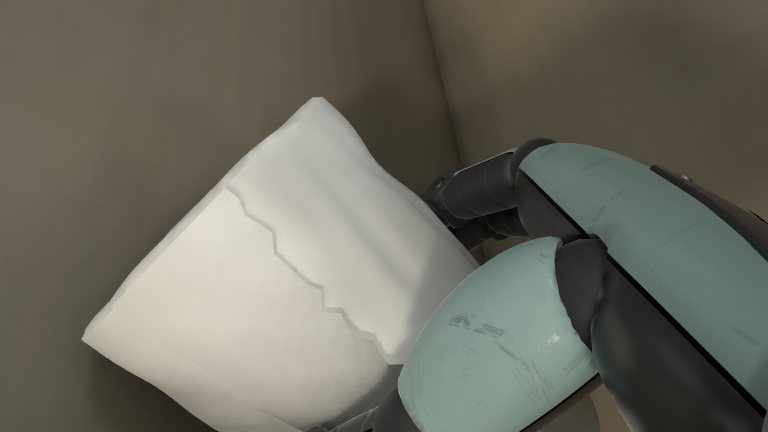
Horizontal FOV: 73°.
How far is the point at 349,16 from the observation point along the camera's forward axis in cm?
32.5

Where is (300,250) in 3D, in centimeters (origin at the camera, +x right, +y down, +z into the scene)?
(-1.6, 0.7, 10.2)

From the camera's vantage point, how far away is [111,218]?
0.157 metres

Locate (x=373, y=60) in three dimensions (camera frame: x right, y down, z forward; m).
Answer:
(-0.007, -0.096, 0.320)

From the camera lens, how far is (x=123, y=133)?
174mm

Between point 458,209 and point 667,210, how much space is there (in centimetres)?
7.5

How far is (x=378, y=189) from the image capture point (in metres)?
0.121

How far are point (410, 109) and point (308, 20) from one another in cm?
8.0

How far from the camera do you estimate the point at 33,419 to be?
0.398ft

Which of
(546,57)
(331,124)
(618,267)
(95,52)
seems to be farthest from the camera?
(546,57)

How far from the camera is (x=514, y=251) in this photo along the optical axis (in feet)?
0.269

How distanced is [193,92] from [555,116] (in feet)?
0.639

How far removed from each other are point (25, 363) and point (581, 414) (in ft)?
0.466

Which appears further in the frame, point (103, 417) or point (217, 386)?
point (103, 417)

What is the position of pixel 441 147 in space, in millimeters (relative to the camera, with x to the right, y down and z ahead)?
(37, -44, 328)

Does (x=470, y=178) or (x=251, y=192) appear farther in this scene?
(x=470, y=178)

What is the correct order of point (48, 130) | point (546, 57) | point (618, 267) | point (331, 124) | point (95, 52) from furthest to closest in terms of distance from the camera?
1. point (546, 57)
2. point (95, 52)
3. point (48, 130)
4. point (331, 124)
5. point (618, 267)

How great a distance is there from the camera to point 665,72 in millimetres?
252

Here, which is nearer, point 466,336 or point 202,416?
point 466,336

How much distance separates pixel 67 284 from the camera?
14.0cm

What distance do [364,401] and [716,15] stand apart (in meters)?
0.247

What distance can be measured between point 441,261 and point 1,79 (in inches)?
5.55

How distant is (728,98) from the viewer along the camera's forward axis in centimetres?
22.7
